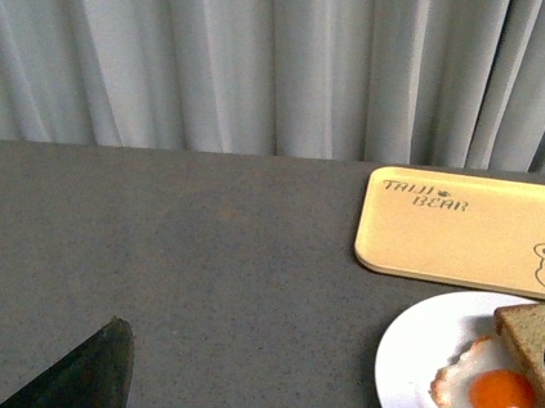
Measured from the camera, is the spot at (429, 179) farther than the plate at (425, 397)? yes
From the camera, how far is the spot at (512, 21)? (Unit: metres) 0.592
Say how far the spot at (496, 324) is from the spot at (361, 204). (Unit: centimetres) 27.3
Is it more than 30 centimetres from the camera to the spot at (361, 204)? yes
